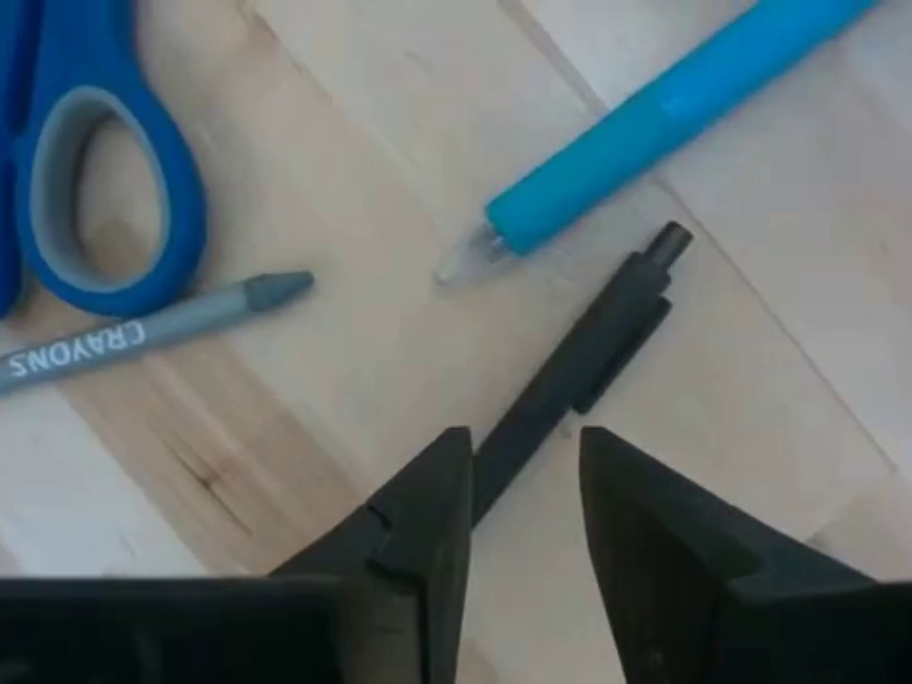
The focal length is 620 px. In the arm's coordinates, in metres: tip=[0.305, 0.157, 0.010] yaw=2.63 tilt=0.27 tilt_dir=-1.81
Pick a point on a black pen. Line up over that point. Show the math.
Black pen: pixel (589, 352)
Spot straight below the gripper: (525, 426)
Offset right in the image ≈ 0.013 m
Offset up in the image ≈ 0.015 m
Image right, in the arm's axes = (cos(yaw), sin(yaw)) = (cos(2.63), sin(2.63)) = (-0.872, 0.490)
Image up, in the arm's axes = (-sin(yaw), cos(yaw)) = (-0.490, -0.872)
Move = offset right · image right + offset up · image up = 0.013 · (-0.872, 0.490) + 0.015 · (-0.490, -0.872) = (-0.019, -0.007) m
Target = tip + move = (0.305, 0.157) + (-0.019, -0.007) = (0.286, 0.150) m
Distance to move = √((-0.019)² + (-0.007)²) = 0.02025 m
Lined up to begin with (within 0.02 m)? 0.02025 ≥ 0.02, so no
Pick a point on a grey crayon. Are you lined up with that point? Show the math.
Grey crayon: pixel (124, 342)
Spot straight below the gripper: (525, 426)
Offset right in the image ≈ -0.085 m
Offset up in the image ≈ 0.017 m
Image right, in the arm's axes = (cos(yaw), sin(yaw)) = (cos(2.63), sin(2.63)) = (-0.872, 0.490)
Image up, in the arm's axes = (-sin(yaw), cos(yaw)) = (-0.490, -0.872)
Move = offset right · image right + offset up · image up = -0.085 · (-0.872, 0.490) + 0.017 · (-0.490, -0.872) = (0.066, -0.056) m
Target = tip + move = (0.305, 0.157) + (0.066, -0.056) = (0.371, 0.101) m
Distance to move = √(0.066² + (-0.056)²) = 0.087 m
Lined up (within 0.02 m)? 0.087 ≥ 0.02, so no
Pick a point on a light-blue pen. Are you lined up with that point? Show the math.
Light-blue pen: pixel (656, 114)
Spot straight below the gripper: (525, 426)
Offset right in the image ≈ 0.025 m
Offset up in the image ≈ 0.061 m
Image right, in the arm's axes = (cos(yaw), sin(yaw)) = (cos(2.63), sin(2.63)) = (-0.872, 0.490)
Image up, in the arm's axes = (-sin(yaw), cos(yaw)) = (-0.490, -0.872)
Move = offset right · image right + offset up · image up = 0.025 · (-0.872, 0.490) + 0.061 · (-0.490, -0.872) = (-0.052, -0.041) m
Target = tip + move = (0.305, 0.157) + (-0.052, -0.041) = (0.253, 0.116) m
Distance to move = √((-0.052)² + (-0.041)²) = 0.066 m
Lined up (within 0.02 m)? 0.066 ≥ 0.02, so no
